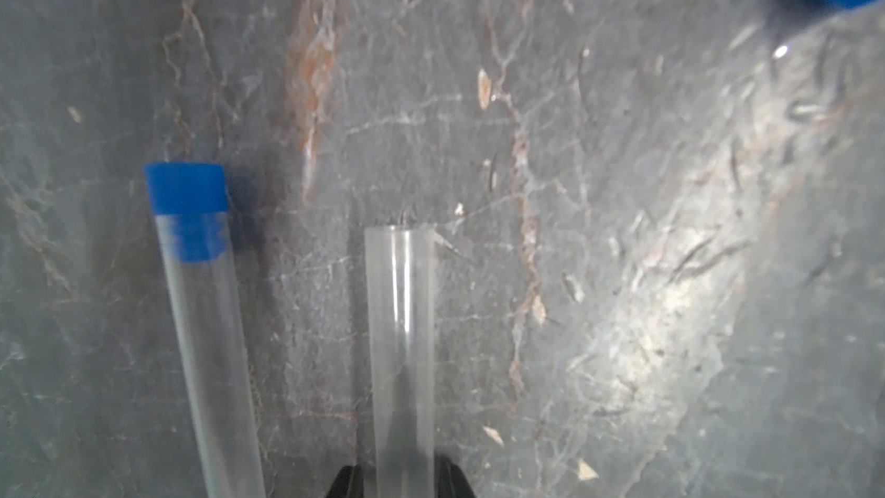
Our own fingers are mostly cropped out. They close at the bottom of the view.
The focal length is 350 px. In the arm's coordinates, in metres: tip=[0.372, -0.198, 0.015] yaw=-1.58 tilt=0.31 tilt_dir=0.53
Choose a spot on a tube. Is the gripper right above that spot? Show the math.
Tube: at (205, 288)
Where the gripper would land: (400, 482)
Gap right in the picture ≈ -0.050 m
Gap up in the picture ≈ 0.051 m
Picture right, in the arm's axes = (cos(yaw), sin(yaw)) = (cos(-1.58), sin(-1.58)) = (-0.009, -1.000)
Picture up, in the arm's axes = (-sin(yaw), cos(yaw)) = (1.000, -0.009)
Move = gap right × picture right + gap up × picture up = -0.050 × (-0.009, -1.000) + 0.051 × (1.000, -0.009) = (0.051, 0.050) m
New position = tip + move = (0.372, -0.198) + (0.051, 0.050) = (0.423, -0.148) m
Length of the move = √(0.051² + 0.050²) = 0.071 m
Lined up (within 0.02 m)? 0.071 ≥ 0.02, so no
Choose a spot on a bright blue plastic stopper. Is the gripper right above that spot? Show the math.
Bright blue plastic stopper: at (191, 200)
Where the gripper would land: (400, 482)
Gap right in the picture ≈ -0.046 m
Gap up in the picture ≈ 0.071 m
Picture right, in the arm's axes = (cos(yaw), sin(yaw)) = (cos(-1.58), sin(-1.58)) = (-0.009, -1.000)
Picture up, in the arm's axes = (-sin(yaw), cos(yaw)) = (1.000, -0.009)
Move = gap right × picture right + gap up × picture up = -0.046 × (-0.009, -1.000) + 0.071 × (1.000, -0.009) = (0.071, 0.045) m
New position = tip + move = (0.372, -0.198) + (0.071, 0.045) = (0.443, -0.153) m
Length of the move = √(0.071² + 0.045²) = 0.084 m
Lined up (within 0.02 m)? 0.084 ≥ 0.02, so no
